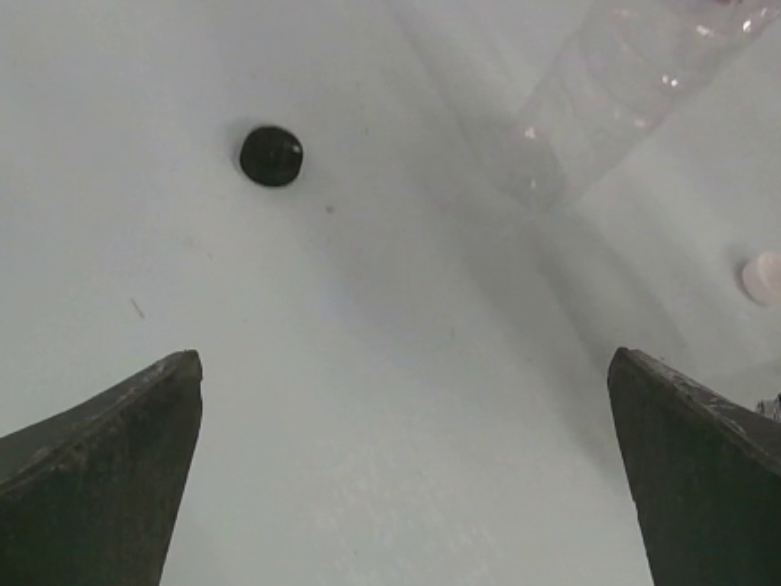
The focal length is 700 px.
Q: Counting sideways only, which of the white cap at [771, 278] or the black bottle cap at [269, 153] sits farther from the right side of the frame?
A: the black bottle cap
Q: From the camera's spot, on which side of the black bottle cap at [269, 153] should I tell someone to look for the white cap at [771, 278], right or left?
A: right
